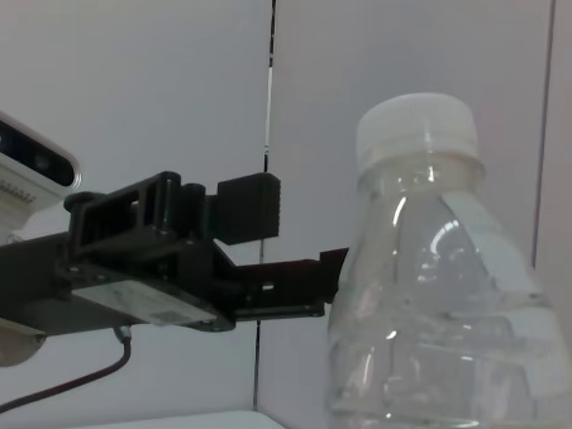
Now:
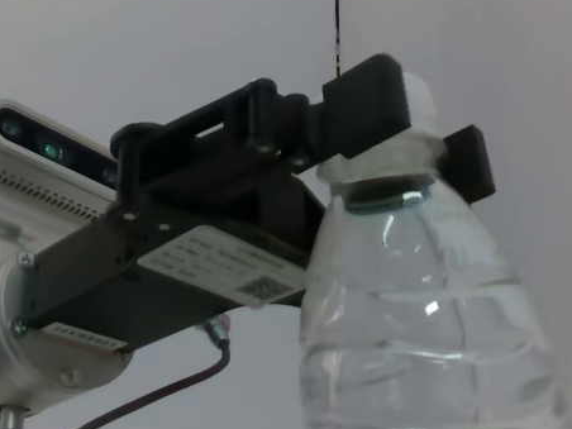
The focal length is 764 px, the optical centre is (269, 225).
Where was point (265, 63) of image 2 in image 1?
[204, 44]
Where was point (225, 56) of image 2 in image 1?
[166, 33]
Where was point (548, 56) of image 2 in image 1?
[462, 67]
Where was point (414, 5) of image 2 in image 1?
[348, 4]
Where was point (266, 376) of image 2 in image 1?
[183, 346]
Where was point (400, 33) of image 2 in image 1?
[334, 29]
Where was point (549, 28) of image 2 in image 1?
[465, 41]
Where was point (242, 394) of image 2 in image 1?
[158, 361]
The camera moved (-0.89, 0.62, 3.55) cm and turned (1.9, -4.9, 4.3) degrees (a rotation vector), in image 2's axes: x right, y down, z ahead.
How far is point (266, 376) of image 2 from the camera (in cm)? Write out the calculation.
In image 1: (183, 346)
Lens distortion: small
Without the rotation = (183, 346) rotated by (-1.9, 4.9, -4.3) degrees = (259, 375)
Parallax in x = 259 - 266 = -7 px, too small to triangulate
Depth ~ 84.7 cm
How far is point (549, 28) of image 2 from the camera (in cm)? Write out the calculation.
In image 1: (465, 41)
Lens distortion: small
Without the rotation = (465, 41) rotated by (-1.9, 4.9, -4.3) degrees = (521, 46)
Parallax in x = 521 - 549 = -28 px
Pixels from centre = 521 - 269 = 252 px
Depth = (focal length * move right - pixels from centre * move ahead) / parallax = (764 * (-0.89) - 252 * 3.55) / (-28) = (-679.96 - 894.6) / (-28) = -1574.56 / (-28) = 56.2 cm
